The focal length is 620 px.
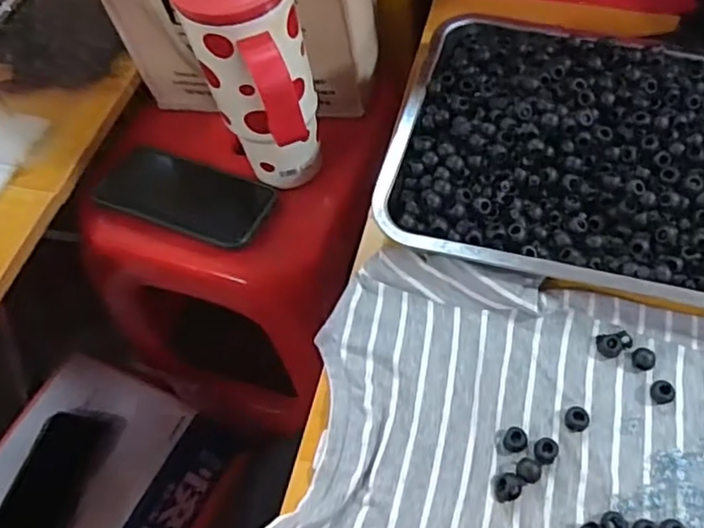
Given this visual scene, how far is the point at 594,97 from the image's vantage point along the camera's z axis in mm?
457

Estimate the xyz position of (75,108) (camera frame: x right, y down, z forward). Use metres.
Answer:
(-0.279, -0.163, 0.682)

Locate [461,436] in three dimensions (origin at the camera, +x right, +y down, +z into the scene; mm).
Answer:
(74, 111, 406)

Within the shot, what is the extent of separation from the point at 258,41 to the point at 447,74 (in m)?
0.162

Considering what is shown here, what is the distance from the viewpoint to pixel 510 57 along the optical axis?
1.681 feet

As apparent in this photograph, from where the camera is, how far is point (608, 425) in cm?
39.5

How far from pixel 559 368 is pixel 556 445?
0.176ft

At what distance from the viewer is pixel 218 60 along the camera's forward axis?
1.583 ft

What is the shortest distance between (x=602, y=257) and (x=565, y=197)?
54 mm

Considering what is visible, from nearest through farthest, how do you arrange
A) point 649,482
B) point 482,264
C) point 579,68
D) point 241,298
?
point 649,482, point 482,264, point 579,68, point 241,298

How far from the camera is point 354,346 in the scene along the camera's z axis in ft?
1.459

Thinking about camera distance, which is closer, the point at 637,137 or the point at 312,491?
the point at 312,491

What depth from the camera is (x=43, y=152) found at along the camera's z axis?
63.9 cm

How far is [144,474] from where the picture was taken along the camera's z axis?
773 mm

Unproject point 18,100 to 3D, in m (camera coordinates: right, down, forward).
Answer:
(-0.331, -0.169, 0.676)

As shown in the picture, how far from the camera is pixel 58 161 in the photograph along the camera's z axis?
0.642 metres

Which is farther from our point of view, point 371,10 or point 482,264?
point 371,10

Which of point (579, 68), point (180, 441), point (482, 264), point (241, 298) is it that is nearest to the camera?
point (482, 264)

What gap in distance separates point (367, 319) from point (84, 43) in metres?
0.486

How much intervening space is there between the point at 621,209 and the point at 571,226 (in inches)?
1.53

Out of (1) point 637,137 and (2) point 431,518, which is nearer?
(2) point 431,518

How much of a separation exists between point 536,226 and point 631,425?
0.511 feet

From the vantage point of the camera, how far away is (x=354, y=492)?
15.70 inches
